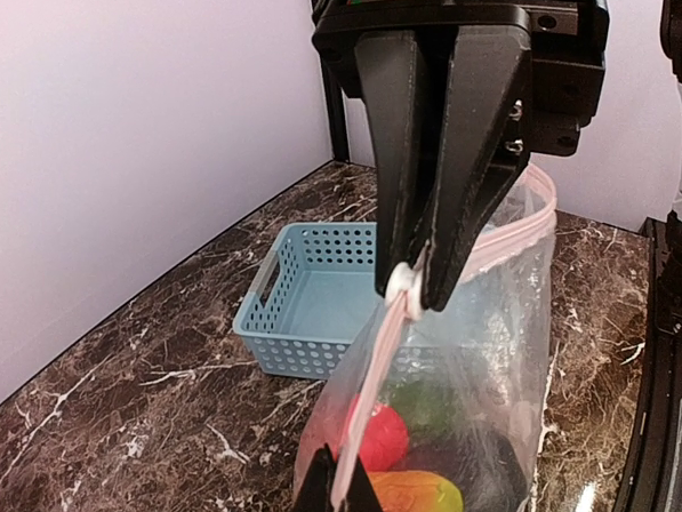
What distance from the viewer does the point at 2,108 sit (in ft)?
1.180

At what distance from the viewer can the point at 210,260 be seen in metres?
0.648

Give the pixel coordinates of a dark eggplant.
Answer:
[491,471]

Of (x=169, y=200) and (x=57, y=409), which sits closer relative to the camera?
(x=57, y=409)

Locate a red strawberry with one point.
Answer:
(382,434)

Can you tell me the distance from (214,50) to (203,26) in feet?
0.163

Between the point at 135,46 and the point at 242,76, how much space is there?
22.8cm

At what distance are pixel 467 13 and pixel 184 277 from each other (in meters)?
0.612

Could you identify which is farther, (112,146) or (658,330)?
(112,146)

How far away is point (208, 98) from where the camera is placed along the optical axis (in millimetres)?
634

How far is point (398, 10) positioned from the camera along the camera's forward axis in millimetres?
102

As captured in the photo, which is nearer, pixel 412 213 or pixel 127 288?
pixel 412 213

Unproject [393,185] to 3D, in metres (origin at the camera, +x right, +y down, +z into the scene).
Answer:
(0.014, -0.019, 0.104)

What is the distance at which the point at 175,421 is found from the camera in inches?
15.64

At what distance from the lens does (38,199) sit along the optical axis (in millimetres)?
441

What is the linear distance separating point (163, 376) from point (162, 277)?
253 mm

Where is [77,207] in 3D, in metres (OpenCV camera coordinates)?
(-0.397, -0.073, 0.495)

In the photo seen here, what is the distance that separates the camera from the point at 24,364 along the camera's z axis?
1.519ft

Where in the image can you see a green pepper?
(434, 400)

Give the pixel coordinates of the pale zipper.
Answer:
(374, 373)

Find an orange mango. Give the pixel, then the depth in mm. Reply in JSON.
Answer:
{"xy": [427, 501], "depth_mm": 135}

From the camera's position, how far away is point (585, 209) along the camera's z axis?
67.3 cm
